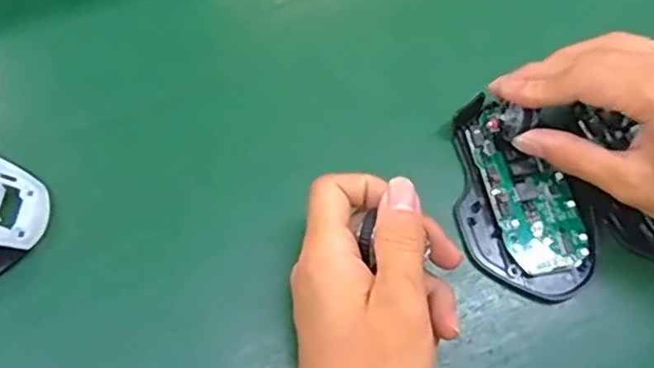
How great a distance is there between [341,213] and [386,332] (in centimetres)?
5.9

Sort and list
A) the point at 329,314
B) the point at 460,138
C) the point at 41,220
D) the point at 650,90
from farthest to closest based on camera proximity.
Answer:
the point at 460,138
the point at 41,220
the point at 650,90
the point at 329,314

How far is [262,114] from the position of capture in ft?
1.339

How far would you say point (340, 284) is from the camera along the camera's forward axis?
258mm

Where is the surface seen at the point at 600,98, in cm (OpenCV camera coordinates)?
(12.8, -4.0, 30.5)

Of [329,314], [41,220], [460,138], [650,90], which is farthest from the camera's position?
[460,138]

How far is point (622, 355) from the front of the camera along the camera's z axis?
0.334 metres

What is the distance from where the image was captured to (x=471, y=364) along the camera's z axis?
322mm

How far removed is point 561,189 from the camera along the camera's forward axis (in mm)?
356

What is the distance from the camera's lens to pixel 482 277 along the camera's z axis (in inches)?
13.45

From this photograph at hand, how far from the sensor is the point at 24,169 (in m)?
0.329

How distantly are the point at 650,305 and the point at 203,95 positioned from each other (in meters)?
0.286

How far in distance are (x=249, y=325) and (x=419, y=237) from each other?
5.22 inches

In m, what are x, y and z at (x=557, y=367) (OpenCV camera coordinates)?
(0.116, 0.093, 0.327)

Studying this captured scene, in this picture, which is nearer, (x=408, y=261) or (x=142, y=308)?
(x=408, y=261)

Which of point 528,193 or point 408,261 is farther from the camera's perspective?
point 528,193

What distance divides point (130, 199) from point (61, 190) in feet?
0.129

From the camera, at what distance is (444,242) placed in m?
0.302

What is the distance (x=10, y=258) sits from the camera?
0.309 m

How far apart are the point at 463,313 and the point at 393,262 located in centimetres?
9.1

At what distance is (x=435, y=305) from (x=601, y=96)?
12.6cm

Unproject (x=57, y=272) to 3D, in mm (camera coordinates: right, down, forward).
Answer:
(-145, 48, 319)
